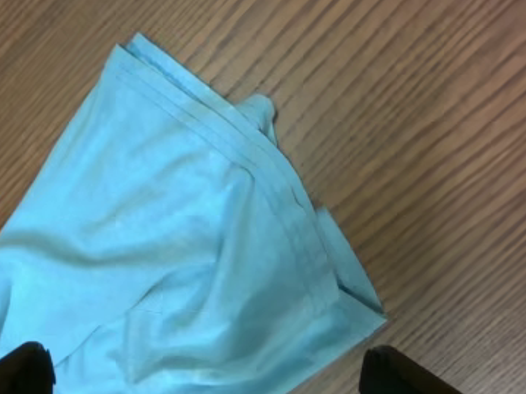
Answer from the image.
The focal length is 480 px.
The blue cloth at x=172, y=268 within 10 centimetres of the fingers' ends?
nope

